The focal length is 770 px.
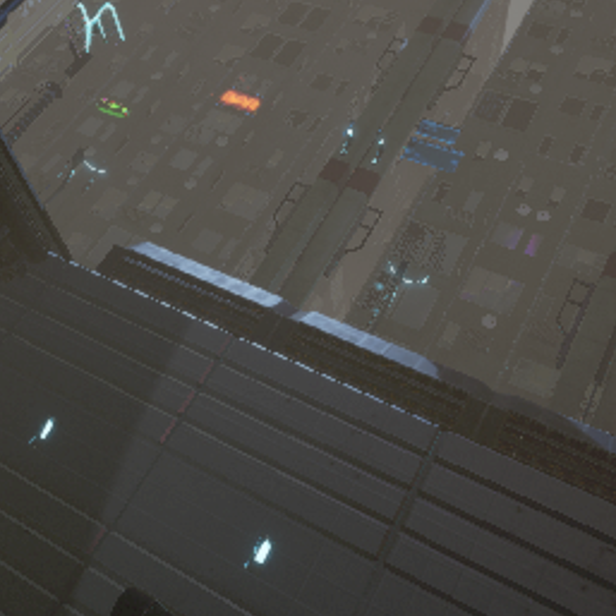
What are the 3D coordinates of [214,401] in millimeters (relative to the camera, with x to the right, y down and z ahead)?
(-2511, 2417, 19802)

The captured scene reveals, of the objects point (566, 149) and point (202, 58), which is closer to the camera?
point (566, 149)

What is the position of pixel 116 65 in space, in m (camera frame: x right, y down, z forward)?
(-11.51, -14.35, 44.48)

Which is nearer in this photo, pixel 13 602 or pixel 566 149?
pixel 13 602

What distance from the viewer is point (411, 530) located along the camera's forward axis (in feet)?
58.4

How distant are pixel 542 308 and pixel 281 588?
20470mm

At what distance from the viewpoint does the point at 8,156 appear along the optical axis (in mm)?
19299

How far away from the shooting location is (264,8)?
45997mm

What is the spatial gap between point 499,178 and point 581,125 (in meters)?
6.55

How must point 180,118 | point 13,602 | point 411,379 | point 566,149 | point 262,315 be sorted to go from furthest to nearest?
point 180,118 > point 566,149 > point 262,315 > point 411,379 > point 13,602

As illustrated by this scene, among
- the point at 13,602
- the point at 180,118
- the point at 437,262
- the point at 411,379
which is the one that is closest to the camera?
the point at 13,602

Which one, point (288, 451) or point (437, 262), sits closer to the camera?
point (288, 451)

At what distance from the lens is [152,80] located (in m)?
41.2

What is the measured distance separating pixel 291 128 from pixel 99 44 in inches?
524

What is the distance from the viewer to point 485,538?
17.6 meters

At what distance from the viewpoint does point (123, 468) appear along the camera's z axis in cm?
1920

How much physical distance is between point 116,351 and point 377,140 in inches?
569

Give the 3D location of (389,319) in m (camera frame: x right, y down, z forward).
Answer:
(3.20, 0.47, 31.95)

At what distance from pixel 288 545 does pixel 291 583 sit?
862mm

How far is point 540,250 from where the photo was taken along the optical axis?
35.2 meters

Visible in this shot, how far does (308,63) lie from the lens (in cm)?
4246

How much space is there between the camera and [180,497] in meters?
18.7

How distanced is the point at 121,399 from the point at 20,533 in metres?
4.10
